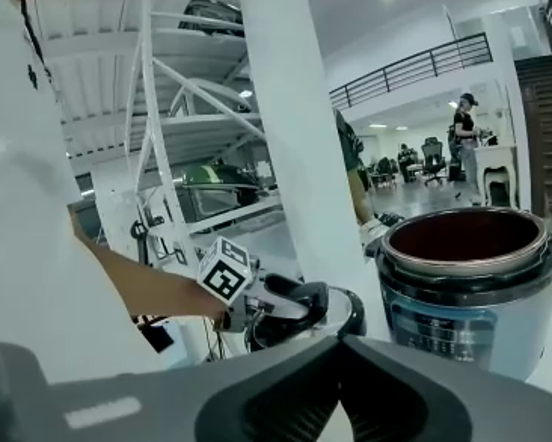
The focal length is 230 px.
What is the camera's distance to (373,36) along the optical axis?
535.1 cm

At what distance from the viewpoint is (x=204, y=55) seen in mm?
1087

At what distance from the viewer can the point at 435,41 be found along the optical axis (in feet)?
13.560

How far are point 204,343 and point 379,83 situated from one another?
24.412 ft

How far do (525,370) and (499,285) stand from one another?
0.526 ft

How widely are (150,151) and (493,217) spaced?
52.43 inches

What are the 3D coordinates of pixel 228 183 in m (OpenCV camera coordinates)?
(-0.216, -0.168, 1.055)

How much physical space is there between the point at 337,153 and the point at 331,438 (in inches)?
39.30

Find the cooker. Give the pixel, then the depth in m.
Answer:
(472,279), 0.152 m

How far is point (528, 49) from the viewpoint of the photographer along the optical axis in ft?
8.099

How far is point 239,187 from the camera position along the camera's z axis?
1095 mm

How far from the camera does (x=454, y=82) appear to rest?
4.043 m

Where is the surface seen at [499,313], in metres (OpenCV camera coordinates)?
(0.196, 0.086, 0.132)

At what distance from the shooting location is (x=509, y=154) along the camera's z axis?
4.843 feet

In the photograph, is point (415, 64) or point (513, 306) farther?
point (415, 64)

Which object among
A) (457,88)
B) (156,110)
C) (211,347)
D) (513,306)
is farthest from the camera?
(457,88)

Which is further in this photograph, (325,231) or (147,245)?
(147,245)

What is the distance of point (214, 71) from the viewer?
1303mm
